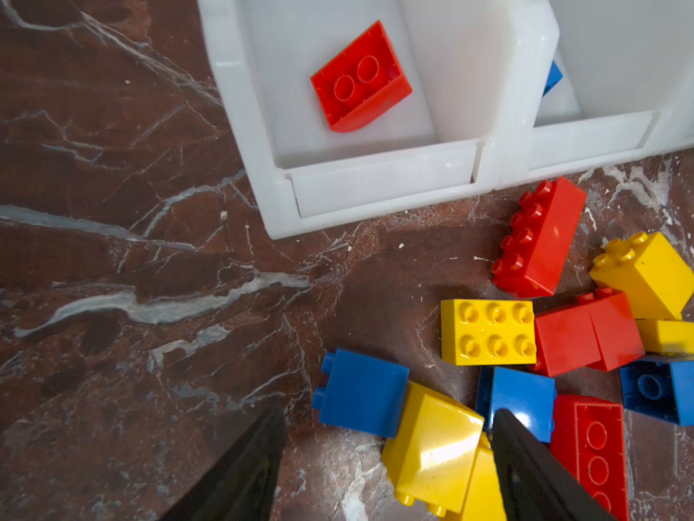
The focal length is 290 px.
(1) Once the image is turned upside down by a half-turn rotation, is the blue brick at [358, 402] on the right or left of the yellow brick at [641, 266]?
a: left b: right
Solution: b: right
(2) Would a line sliding down from the top of the photo reach the yellow brick at [641, 266] before the yellow cube at [430, 454]?
a: yes b: no
Solution: a: yes
(3) Would the yellow brick at [641, 266] have to move leftward in the picture to reach its centre?
a: no b: yes
Solution: b: yes
